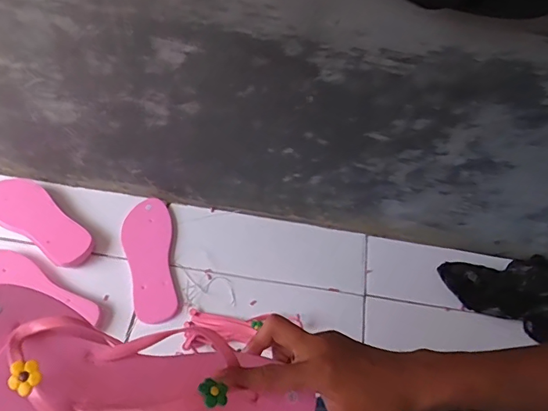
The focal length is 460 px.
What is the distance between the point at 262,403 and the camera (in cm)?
38.0

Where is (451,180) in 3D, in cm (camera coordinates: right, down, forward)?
(28.1, -4.0, 74.9)

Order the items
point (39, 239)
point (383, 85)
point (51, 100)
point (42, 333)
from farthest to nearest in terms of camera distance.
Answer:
1. point (39, 239)
2. point (51, 100)
3. point (383, 85)
4. point (42, 333)

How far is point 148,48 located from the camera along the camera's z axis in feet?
2.030

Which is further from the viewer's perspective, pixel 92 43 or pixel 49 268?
pixel 49 268

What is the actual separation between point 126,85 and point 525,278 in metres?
0.702

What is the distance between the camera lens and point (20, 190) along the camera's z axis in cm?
85.2

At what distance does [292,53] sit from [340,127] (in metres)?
0.147

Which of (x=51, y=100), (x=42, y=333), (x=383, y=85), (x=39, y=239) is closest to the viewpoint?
(x=42, y=333)

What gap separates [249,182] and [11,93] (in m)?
0.418

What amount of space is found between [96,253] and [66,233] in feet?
0.212

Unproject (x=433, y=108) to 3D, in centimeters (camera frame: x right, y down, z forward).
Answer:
(21.6, -13.2, 63.6)

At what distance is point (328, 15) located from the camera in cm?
54.1

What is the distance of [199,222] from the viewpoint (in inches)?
35.57

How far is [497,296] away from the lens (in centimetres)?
79.9

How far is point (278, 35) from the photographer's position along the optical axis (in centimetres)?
57.3

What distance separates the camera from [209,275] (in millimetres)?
832

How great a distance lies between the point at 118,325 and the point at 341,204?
44.2cm

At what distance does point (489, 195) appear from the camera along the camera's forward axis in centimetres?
76.2

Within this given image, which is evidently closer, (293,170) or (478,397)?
(478,397)

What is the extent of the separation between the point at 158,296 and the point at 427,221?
497 mm

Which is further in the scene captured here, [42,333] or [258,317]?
[258,317]

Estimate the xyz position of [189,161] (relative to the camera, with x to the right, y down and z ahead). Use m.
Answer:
(-0.149, -0.077, 0.813)
